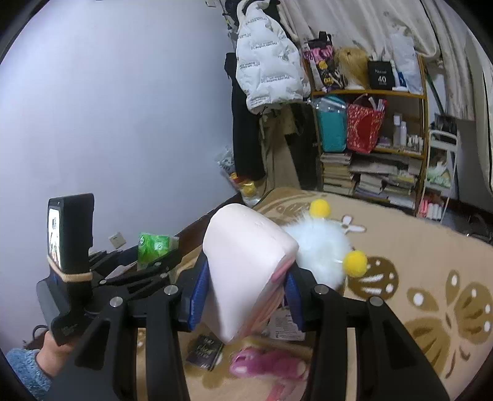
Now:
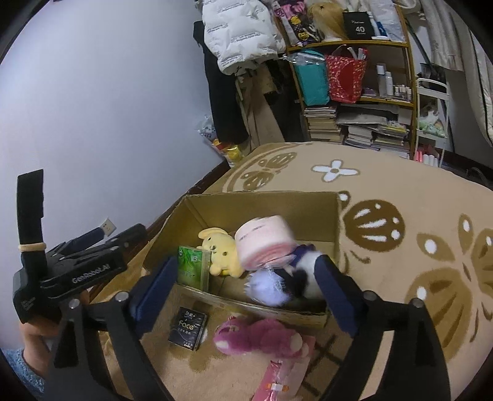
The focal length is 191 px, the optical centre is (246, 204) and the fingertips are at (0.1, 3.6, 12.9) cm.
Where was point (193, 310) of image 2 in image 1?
[211, 338]
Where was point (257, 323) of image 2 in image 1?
[269, 353]
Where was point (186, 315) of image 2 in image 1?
[205, 341]
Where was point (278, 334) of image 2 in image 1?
[288, 362]
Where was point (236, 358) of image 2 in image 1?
[246, 380]
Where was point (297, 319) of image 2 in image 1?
[303, 351]
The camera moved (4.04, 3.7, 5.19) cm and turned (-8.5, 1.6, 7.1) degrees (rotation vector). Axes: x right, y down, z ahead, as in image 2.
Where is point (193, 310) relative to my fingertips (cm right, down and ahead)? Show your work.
Match in image 1: (211, 338)
Lens distortion: too large to triangulate
Depth by eye ≈ 25.6 cm
Right of the camera ≈ -8.2 cm
Down from the camera ≈ 16.5 cm
Offset = (right, down, depth) - fingertips = (-8.2, 16.5, 25.6) - (0.1, 3.6, 12.9) = (-8.3, 12.9, 12.7) cm
Would the fingertips close on that exact spot? no
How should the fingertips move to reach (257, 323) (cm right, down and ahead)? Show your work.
Match in image 1: (269, 353)
Lens distortion: too large to triangulate
Depth by eye ≈ 18.0 cm
Right of the camera ≈ 1.3 cm
Down from the camera ≈ 13.0 cm
Offset = (right, down, depth) - fingertips = (1.3, 13.0, 18.0) - (0.1, 3.6, 12.9) = (1.2, 9.4, 5.1) cm
Would the fingertips close on that exact spot? no
